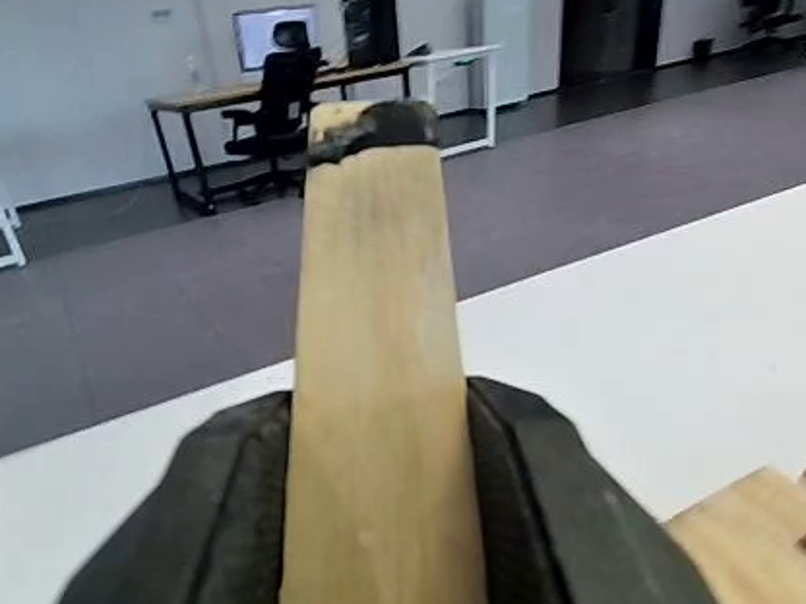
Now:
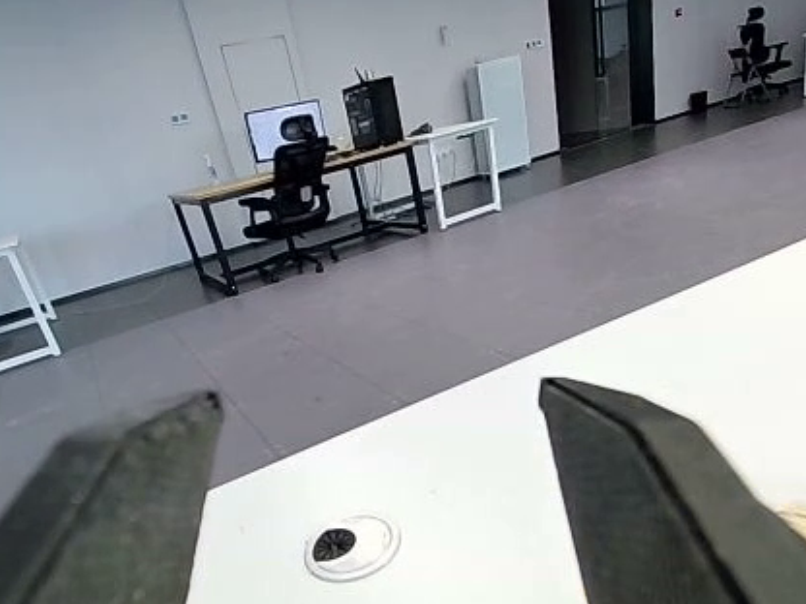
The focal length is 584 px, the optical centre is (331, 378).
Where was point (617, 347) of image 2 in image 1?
[650, 270]
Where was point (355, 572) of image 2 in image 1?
hidden
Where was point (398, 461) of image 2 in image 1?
hidden
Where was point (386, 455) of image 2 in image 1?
hidden
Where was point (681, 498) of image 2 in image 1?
on the gripper
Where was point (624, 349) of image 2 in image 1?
[659, 272]
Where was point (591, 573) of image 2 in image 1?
on the gripper
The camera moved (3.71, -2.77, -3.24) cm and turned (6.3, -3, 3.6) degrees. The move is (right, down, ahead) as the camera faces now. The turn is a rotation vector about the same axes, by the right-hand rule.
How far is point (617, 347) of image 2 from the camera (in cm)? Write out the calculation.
Same point in image 1: (650, 270)
Lens distortion: small
With the camera's turn undone = (650, 270) rotated by (-6.3, 3, -3.6) degrees = (680, 312)
Parallax in x = 680 - 617 = 63 px
Pixels from centre = 680 - 331 = 349 px
Depth = (focal length · move right - pixels from centre · move ahead) / parallax = (584 · 3.71 - 349 · (-3.24)) / 63 = (2166.64 - (-1130.76)) / 63 = 3297.4 / 63 = 52.3 cm
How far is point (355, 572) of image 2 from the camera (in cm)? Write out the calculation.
Same point in image 1: hidden, so can't triangulate
Depth by eye ≈ 35.1 cm
